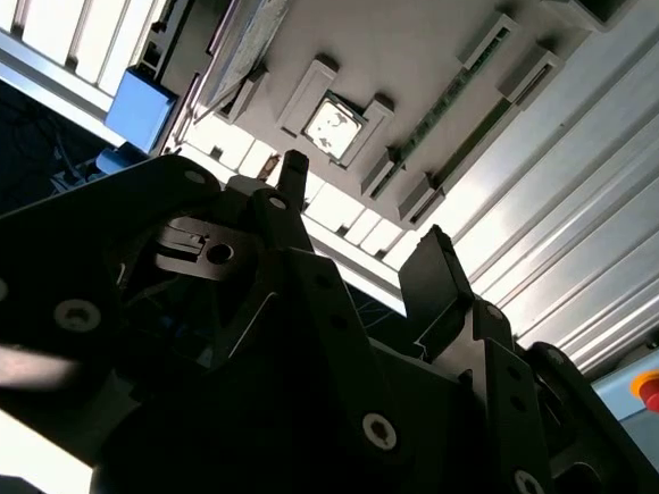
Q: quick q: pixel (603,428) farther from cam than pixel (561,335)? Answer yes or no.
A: No.
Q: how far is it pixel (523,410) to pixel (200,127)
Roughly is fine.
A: Approximately 31 cm.
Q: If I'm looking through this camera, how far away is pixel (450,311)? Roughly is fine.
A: Approximately 13 cm.
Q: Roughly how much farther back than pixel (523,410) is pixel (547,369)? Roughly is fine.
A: Approximately 3 cm.
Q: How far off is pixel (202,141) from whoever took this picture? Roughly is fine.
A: Approximately 34 cm.
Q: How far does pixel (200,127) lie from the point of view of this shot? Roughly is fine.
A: Approximately 34 cm.
